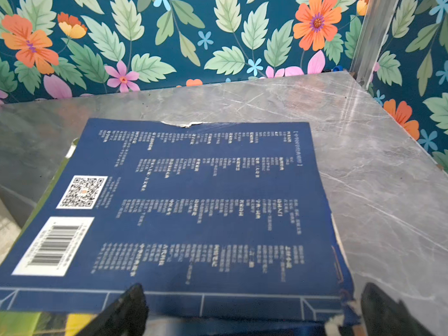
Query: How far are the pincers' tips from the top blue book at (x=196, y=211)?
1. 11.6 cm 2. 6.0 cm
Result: 2
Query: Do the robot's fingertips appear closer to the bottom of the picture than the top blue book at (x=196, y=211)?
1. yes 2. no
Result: 1
